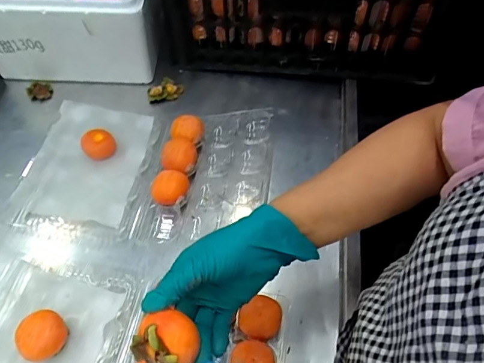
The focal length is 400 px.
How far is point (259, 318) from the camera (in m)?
0.448
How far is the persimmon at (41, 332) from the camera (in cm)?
45.4
